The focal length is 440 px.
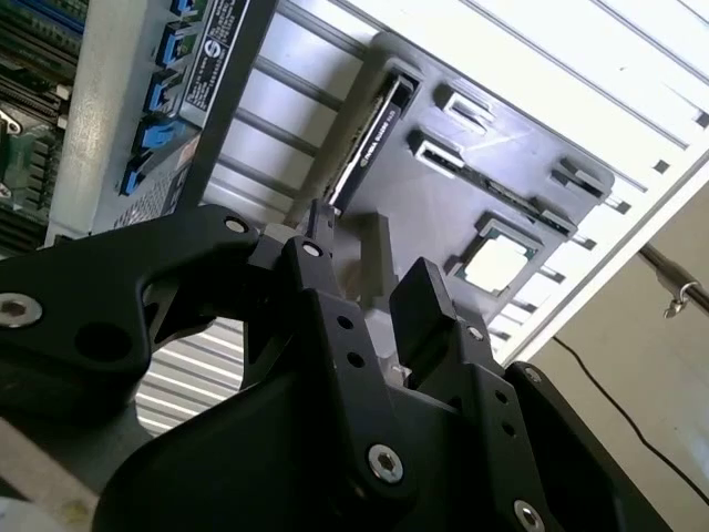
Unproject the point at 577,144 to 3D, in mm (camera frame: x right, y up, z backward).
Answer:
(171, 92, -332)

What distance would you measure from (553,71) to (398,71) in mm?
124

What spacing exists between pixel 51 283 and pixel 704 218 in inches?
64.94

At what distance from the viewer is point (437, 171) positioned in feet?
1.11

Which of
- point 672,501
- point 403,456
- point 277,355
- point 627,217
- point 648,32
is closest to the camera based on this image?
point 403,456

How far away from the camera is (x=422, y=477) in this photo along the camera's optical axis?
71 millimetres

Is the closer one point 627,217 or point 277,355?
point 277,355

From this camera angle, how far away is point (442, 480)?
7.2 cm

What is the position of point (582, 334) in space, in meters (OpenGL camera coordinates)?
(0.821, -0.247, -1.563)

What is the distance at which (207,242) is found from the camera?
98 mm

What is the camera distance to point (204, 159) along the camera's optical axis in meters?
0.32

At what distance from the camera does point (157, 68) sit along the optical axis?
0.565 ft

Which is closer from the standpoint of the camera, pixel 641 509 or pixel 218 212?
pixel 641 509

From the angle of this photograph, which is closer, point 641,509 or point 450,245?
point 641,509

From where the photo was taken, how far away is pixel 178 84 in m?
0.29

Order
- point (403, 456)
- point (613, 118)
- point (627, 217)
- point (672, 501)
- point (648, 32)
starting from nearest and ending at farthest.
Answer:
point (403, 456)
point (648, 32)
point (613, 118)
point (627, 217)
point (672, 501)

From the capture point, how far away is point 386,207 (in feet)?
1.16

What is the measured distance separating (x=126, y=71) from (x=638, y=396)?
209.3 centimetres

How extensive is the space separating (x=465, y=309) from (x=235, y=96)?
0.26m

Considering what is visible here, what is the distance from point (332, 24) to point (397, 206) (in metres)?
0.14

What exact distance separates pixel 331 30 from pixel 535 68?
0.472ft

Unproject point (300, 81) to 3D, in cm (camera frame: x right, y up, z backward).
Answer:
(-3.7, 13.1, -31.0)

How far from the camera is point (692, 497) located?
2.10m
